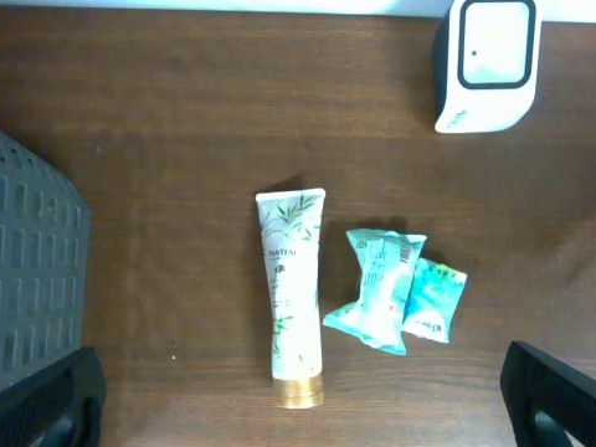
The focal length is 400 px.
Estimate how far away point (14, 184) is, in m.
0.295
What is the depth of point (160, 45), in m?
0.465
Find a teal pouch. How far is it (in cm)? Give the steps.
Position in the image: (368, 318)
Endpoints: (363, 342), (383, 229)
Size in the image = √((383 − 363)² + (342 − 229)²) = 115 px
Actual size ≈ 11.3 cm
Depth = focal length × actual size ÷ size in the image = 400 × 11.3 ÷ 115 = 39.3 cm
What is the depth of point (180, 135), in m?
0.452
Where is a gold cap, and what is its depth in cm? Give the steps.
Position in the image: (298, 392)
Endpoints: (275, 395), (322, 390)
Size in the image = √((322 − 275)² + (395 − 390)²) = 47 px
Actual size ≈ 4.5 cm
Depth = focal length × actual size ÷ size in the image = 400 × 4.5 ÷ 47 = 38.3 cm
